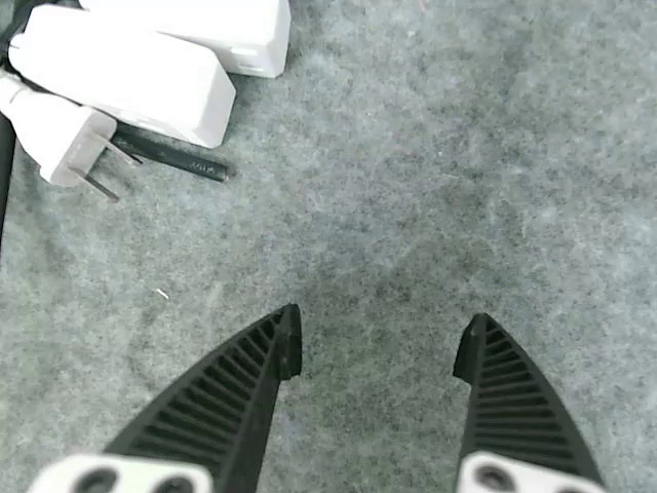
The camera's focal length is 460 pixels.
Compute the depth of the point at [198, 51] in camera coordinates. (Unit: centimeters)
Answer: 11.7 centimeters
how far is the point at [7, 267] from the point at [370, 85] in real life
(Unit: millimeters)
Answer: 123 millimeters
